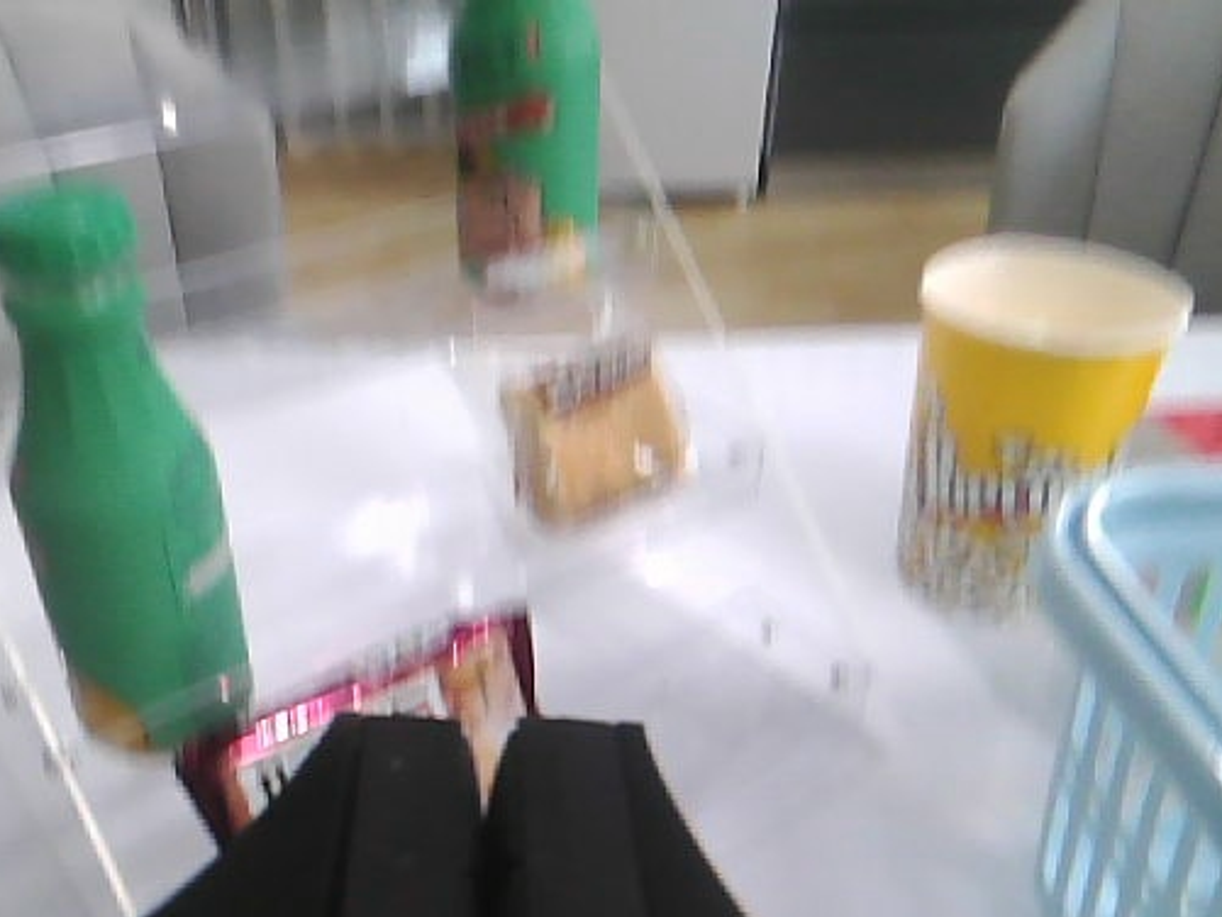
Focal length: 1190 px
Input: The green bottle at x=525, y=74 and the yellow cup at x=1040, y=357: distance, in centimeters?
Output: 26.0 centimetres
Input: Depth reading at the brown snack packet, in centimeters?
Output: 52.4 centimetres
